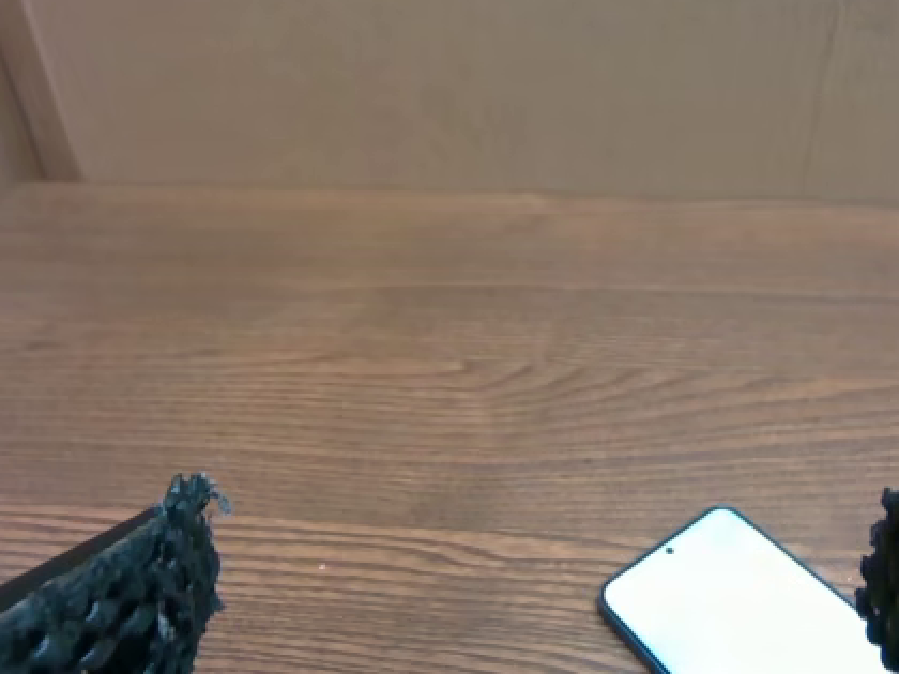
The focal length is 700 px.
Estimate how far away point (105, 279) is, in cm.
49.6
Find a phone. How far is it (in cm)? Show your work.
Pixel: (715, 606)
Opposite edges: (602, 590), (833, 590)
Size in pixels = 833 - 602 = 231 px
True size ≈ 8.9 cm
Depth = focal length * true size / size in pixels = 700 * 8.9 / 231 = 27.0 cm
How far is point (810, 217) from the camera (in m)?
0.577
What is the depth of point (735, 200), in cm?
60.9
